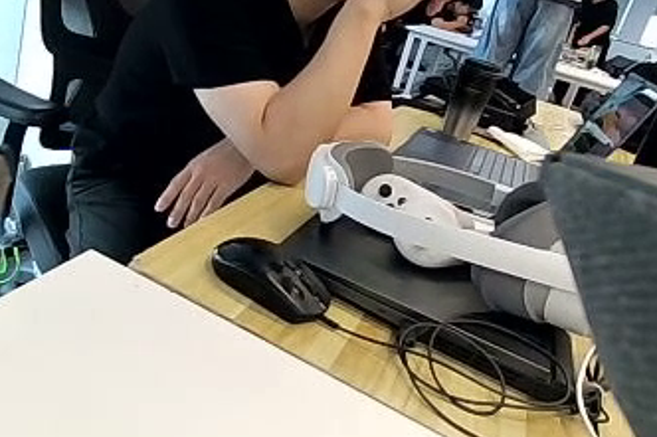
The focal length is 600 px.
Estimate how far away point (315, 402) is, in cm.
38.0
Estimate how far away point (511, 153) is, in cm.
124.0
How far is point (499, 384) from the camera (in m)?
0.460
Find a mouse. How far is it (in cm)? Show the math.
Pixel: (272, 279)
Edges: (220, 244), (325, 311)
Apparent size = sqrt((325 - 220)^2 + (311 - 244)^2) = 125 px
Actual size ≈ 10.4 cm
Depth = focal length * actual size / apparent size = 600 * 10.4 / 125 = 49.9 cm
